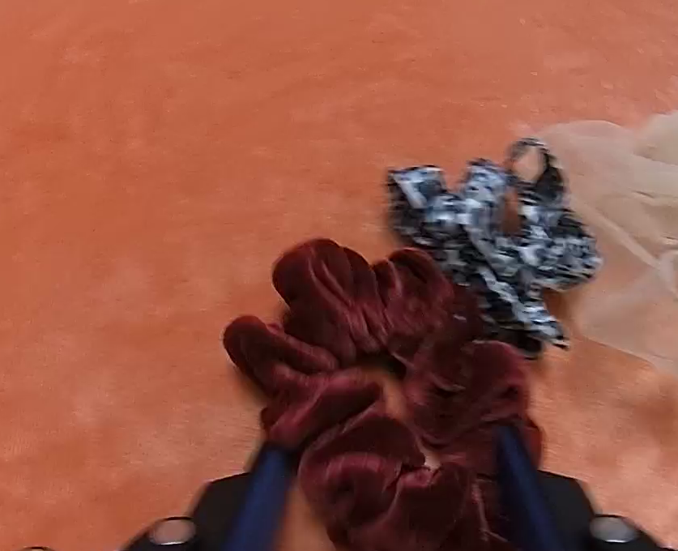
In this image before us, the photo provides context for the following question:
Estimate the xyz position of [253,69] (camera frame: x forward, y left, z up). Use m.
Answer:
(0.183, 0.035, 0.081)

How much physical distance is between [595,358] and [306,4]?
0.196 meters

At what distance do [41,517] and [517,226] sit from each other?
0.494 feet

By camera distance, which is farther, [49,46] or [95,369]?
[49,46]

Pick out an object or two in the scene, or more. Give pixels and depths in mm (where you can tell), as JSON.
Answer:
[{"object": "blue-and-white patterned hair tie", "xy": [494, 241]}, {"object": "orange bedspread", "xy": [146, 143], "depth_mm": 159}, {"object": "dark red velvet scrunchie", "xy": [389, 395]}]

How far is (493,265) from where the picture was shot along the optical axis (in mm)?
128

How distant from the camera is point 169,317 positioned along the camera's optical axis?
131mm

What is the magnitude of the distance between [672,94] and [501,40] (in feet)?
0.371

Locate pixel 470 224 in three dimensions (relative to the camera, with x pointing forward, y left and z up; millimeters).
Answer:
(126, -34, 13)

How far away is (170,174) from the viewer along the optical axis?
0.505ft

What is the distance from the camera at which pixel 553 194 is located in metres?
0.134

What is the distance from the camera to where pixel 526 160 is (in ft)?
0.567

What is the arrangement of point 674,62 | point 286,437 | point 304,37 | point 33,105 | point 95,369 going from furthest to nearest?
point 674,62
point 304,37
point 33,105
point 95,369
point 286,437

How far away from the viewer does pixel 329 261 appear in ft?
0.397

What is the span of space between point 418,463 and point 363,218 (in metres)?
0.081

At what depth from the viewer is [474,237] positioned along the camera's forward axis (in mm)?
127

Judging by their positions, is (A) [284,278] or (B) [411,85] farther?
(B) [411,85]

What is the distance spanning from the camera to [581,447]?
0.125 metres
